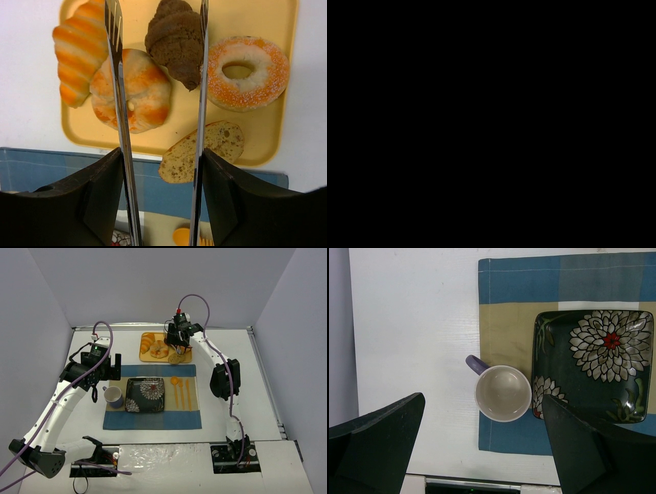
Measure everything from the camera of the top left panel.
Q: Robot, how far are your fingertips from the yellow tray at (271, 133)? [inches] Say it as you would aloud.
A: six inches
